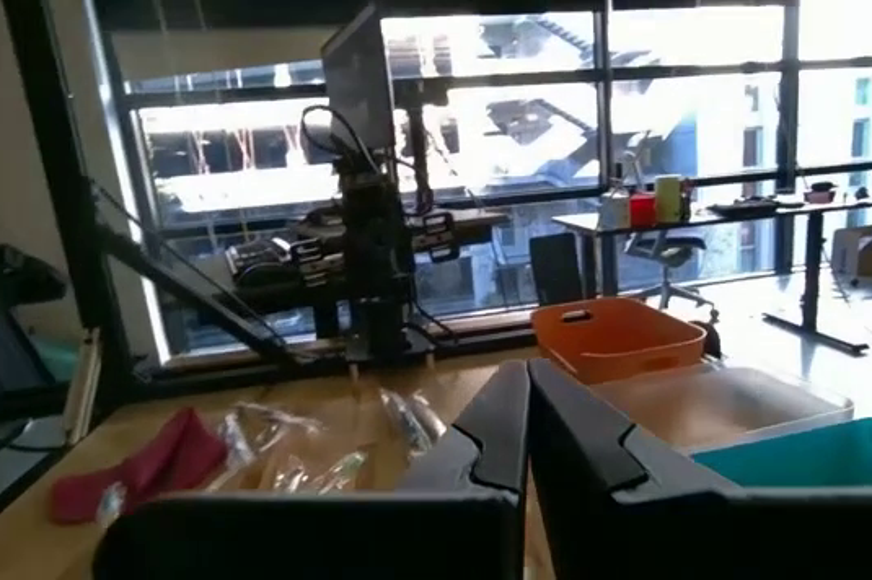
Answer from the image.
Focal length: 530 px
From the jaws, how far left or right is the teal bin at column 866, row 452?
For the teal bin at column 866, row 452: 26.0 cm right.
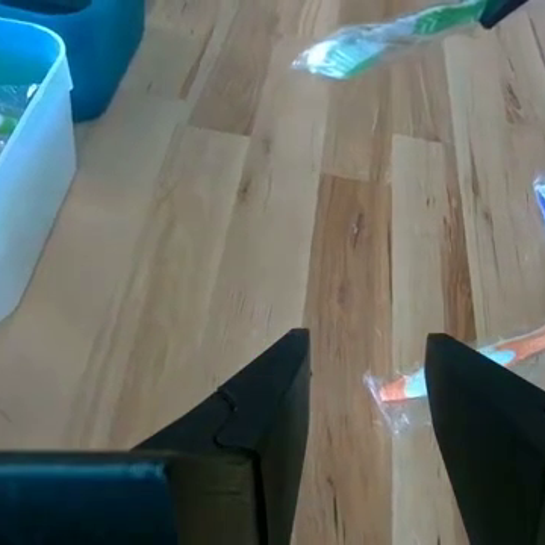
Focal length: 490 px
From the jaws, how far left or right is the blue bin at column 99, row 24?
For the blue bin at column 99, row 24: 12.6 cm left.
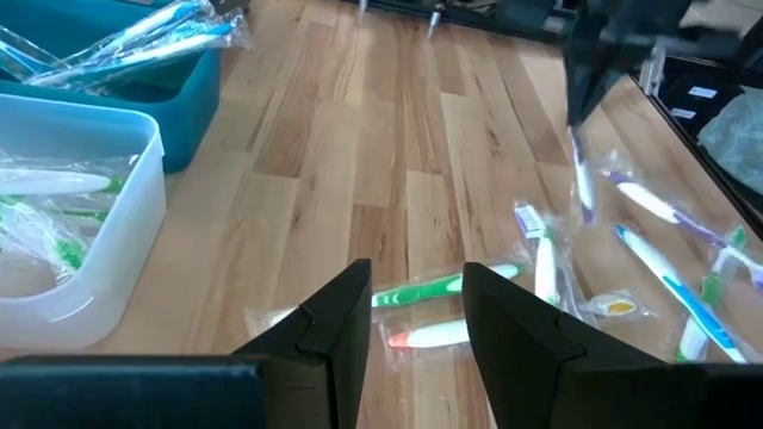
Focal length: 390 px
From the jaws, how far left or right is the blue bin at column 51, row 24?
For the blue bin at column 51, row 24: 28.5 cm left.
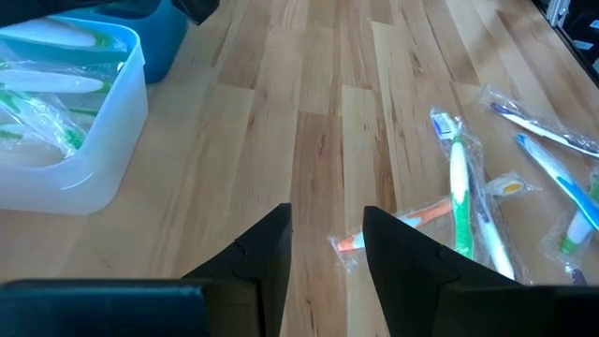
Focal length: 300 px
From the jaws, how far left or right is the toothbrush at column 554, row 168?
For the toothbrush at column 554, row 168: 23.8 cm right.
